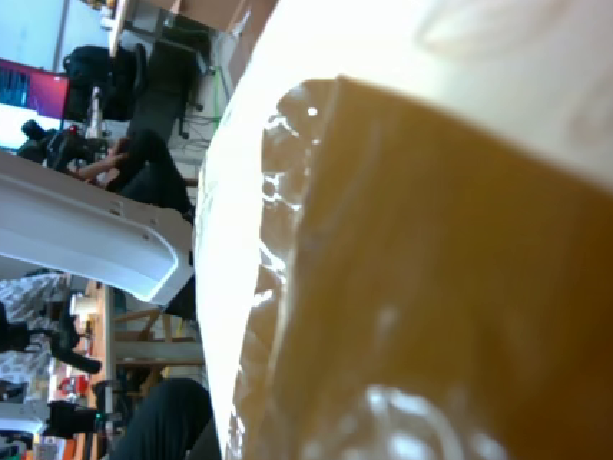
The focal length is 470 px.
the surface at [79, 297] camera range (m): 1.80
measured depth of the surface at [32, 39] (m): 3.38
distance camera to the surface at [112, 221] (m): 0.33
